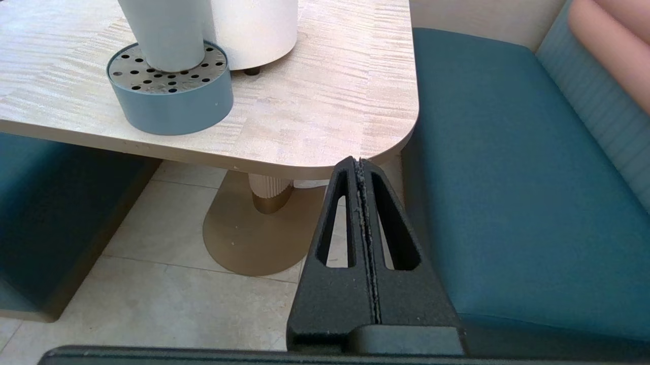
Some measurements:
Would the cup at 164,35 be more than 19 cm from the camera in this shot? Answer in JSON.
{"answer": true}
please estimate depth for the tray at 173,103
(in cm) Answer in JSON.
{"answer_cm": 30.6}
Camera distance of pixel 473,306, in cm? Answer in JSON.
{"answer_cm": 57.2}
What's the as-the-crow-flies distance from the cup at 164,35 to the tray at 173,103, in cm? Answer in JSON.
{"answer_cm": 6.3}
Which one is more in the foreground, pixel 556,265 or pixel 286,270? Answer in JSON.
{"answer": "pixel 556,265"}
